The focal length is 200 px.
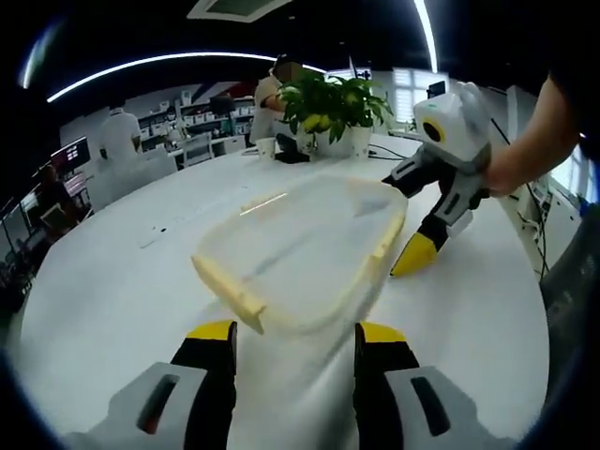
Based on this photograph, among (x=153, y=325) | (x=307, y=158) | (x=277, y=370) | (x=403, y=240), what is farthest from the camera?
(x=307, y=158)

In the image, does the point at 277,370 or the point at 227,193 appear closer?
the point at 277,370

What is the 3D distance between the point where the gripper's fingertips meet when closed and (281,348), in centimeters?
3.5

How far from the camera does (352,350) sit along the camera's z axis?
0.395 ft

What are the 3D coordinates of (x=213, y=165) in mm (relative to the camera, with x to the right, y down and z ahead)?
(-340, -273, 729)

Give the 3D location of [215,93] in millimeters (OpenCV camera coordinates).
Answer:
(-2389, -4085, 4419)

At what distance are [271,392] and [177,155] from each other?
3128mm

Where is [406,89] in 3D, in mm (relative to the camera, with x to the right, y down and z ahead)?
(2892, -3753, 3595)

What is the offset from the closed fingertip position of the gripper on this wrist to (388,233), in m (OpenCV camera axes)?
(0.068, -0.049, 0.006)

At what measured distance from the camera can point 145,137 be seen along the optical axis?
11.456 ft

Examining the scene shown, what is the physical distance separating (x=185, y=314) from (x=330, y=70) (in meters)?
6.84

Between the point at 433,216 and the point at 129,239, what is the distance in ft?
1.52

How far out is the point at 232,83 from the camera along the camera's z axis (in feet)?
15.00

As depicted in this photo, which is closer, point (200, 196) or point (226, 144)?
point (200, 196)

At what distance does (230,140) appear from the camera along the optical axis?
278.7cm

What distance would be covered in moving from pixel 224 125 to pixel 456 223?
4.46m

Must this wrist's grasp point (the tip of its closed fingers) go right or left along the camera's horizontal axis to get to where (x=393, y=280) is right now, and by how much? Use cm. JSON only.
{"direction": "right", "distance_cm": 9.6}

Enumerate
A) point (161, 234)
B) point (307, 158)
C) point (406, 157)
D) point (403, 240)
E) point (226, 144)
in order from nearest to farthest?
point (403, 240), point (161, 234), point (307, 158), point (406, 157), point (226, 144)

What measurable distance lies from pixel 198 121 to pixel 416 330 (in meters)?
5.68

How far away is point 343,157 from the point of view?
2.013 ft

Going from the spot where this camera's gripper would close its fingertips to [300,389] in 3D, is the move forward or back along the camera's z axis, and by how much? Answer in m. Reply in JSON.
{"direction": "back", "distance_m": 0.026}

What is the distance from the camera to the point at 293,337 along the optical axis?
134 mm

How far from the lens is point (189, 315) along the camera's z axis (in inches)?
5.95

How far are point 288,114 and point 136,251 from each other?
0.61 m

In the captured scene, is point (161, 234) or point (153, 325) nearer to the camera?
point (153, 325)

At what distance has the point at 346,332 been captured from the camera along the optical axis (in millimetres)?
134

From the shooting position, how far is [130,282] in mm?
184
